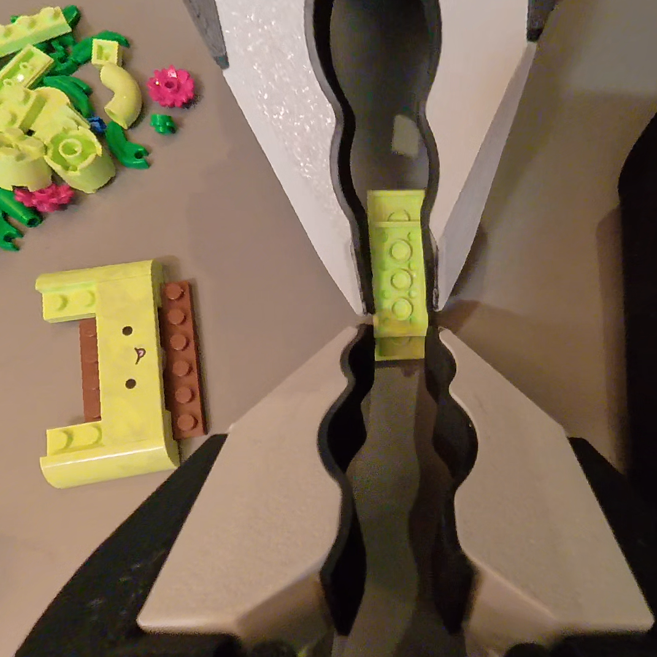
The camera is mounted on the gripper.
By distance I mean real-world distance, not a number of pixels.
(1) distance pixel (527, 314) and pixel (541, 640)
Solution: 0.114 meters
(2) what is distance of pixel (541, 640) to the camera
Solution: 0.055 meters
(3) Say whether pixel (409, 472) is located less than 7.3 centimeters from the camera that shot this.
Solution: no
